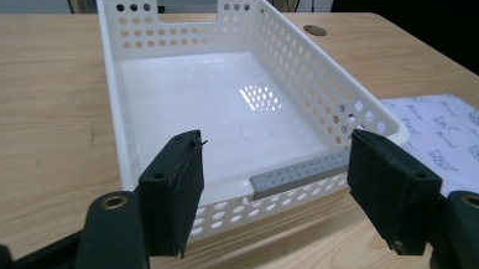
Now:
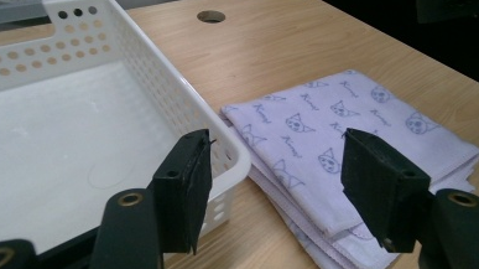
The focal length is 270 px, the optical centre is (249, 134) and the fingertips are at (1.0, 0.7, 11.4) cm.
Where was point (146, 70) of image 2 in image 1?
[283, 60]
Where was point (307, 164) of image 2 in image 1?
[422, 156]
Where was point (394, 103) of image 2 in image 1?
out of view
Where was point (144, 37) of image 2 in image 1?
[301, 34]
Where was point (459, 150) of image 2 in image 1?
out of view
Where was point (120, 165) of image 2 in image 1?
[264, 128]
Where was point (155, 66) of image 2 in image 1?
[303, 57]
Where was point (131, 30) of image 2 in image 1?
[286, 27]
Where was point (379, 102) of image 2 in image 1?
[477, 124]
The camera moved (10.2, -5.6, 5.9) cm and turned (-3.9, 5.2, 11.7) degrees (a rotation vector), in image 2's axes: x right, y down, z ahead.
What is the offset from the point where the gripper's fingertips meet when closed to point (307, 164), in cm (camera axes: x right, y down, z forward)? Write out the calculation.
In image 1: (422, 156)
Lens distortion: small
Without the rotation = (422, 156) rotated by (3.9, -5.2, -11.7) degrees = (389, 106)
Parallax in x = 389 - 307 = 82 px
Pixels from centre = 389 - 249 = 140 px
Depth = (focal length × move right - pixels from centre × move ahead) / parallax = (270 × 10.2 - 140 × 5.9) / 82 = (2754 - 826) / 82 = 1928 / 82 = 23.5 cm
Right of the camera = (x - centre x) × depth / focal length = (307 - 249) × 23.5 / 270 = 5.0 cm
Down from the camera = (y - centre y) × depth / focal length = (164 - 134) × 23.5 / 270 = 2.6 cm
Offset = (right, down, depth) - fingertips = (5.0, 2.6, 23.5) - (1.0, 0.7, 11.4) = (4.0, 1.9, 12.1) cm
Would the fingertips close on that exact spot? no
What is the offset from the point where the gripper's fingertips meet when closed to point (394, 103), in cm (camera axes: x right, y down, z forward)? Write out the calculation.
In image 1: out of view, so can't triangulate
Estimated depth ≈ 29.9 cm
Right of the camera = (x - centre x) × depth / focal length = (394 - 249) × 29.9 / 270 = 16.1 cm
Down from the camera = (y - centre y) × depth / focal length = (103 - 134) × 29.9 / 270 = -3.4 cm
Offset = (right, down, depth) - fingertips = (16.1, -3.4, 29.9) - (1.0, 0.7, 11.4) = (15.1, -4.1, 18.5) cm
Would the fingertips close on that exact spot? no
